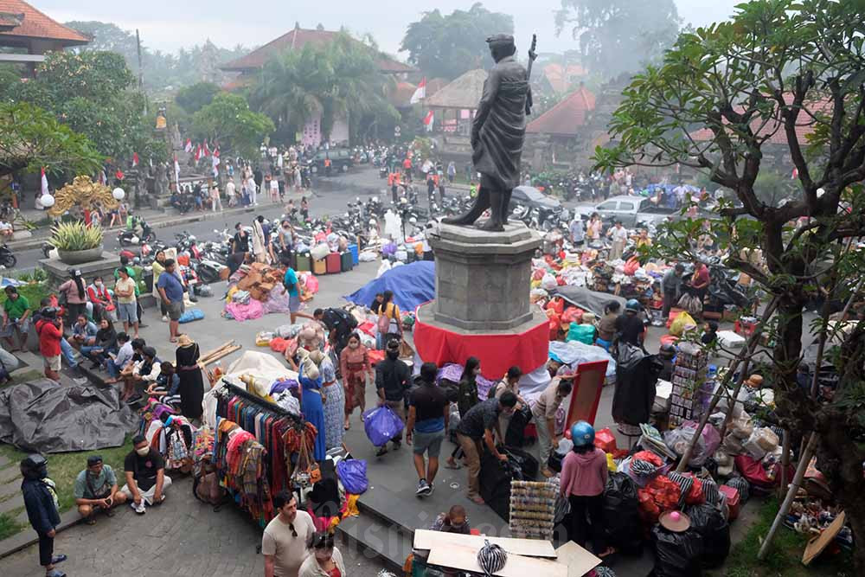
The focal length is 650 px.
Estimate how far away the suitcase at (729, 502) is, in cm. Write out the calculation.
Endpoints: (722, 484), (735, 519)
Real size ~ 37.2 cm
Size in pixels = sqrt((735 - 722)**2 + (519 - 484)**2) = 37 px
Depth = focal length * real size / size in pixels = 650 * 37.2 / 37 = 653.5 cm
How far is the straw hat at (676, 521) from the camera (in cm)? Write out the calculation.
Endpoints: (658, 521), (690, 521)
Real size ~ 28.9 cm
Size in pixels = 690 - 658 = 32 px
Depth = focal length * real size / size in pixels = 650 * 28.9 / 32 = 587.0 cm
